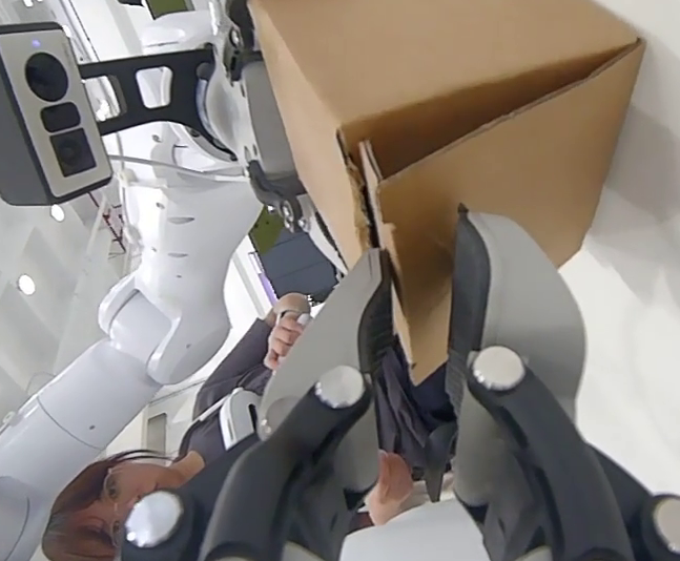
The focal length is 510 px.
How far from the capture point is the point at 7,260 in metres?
5.911

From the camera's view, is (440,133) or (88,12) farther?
(88,12)

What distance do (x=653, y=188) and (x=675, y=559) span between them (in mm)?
103

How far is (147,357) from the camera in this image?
1.871ft

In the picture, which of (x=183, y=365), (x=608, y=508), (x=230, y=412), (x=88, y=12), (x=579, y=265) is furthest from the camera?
(x=88, y=12)

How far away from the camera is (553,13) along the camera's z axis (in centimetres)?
11.7

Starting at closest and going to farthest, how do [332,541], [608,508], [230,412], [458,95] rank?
[608,508], [332,541], [458,95], [230,412]

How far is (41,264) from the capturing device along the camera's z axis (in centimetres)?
631.3

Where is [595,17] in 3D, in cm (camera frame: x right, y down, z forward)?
(6.4, -6.8, 11.3)

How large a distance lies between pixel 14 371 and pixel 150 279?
19.356 feet

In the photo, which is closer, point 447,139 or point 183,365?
point 447,139

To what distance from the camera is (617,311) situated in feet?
0.566

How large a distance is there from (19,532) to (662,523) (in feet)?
2.126

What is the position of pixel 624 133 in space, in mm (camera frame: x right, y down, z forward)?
(80, -43, 129)

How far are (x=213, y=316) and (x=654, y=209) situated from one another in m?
0.470

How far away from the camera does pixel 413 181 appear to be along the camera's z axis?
102 millimetres

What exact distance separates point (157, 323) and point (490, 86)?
0.495 meters

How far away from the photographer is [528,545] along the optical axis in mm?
70

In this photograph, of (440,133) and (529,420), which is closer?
(529,420)

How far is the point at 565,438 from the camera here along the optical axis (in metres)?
0.068

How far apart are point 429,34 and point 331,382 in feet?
0.290

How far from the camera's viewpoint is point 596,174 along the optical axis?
13.8 centimetres

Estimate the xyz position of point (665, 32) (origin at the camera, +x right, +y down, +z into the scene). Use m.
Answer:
(0.074, -0.058, 0.099)
